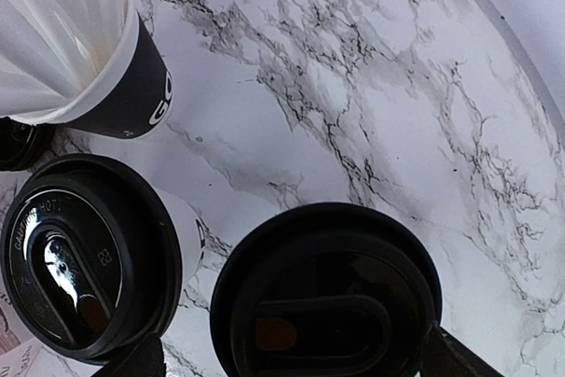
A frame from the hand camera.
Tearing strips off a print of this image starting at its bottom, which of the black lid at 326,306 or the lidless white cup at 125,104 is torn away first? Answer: the black lid
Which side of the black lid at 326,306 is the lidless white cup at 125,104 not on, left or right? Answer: right
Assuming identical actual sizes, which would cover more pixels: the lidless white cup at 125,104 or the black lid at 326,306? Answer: the black lid
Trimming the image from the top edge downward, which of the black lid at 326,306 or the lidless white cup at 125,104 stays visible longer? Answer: the black lid
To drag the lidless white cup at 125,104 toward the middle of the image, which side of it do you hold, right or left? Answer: right
